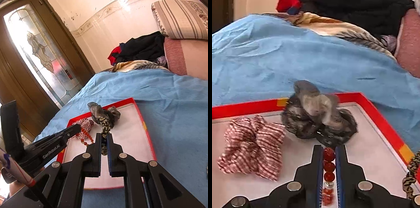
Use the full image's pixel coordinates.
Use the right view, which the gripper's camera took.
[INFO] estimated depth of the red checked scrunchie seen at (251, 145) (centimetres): 18.1
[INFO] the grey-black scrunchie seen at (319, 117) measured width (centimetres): 9.3
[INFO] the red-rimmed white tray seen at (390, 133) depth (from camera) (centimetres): 26.2
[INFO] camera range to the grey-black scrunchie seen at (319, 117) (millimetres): 196
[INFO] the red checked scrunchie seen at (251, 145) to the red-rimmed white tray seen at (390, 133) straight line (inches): 7.6
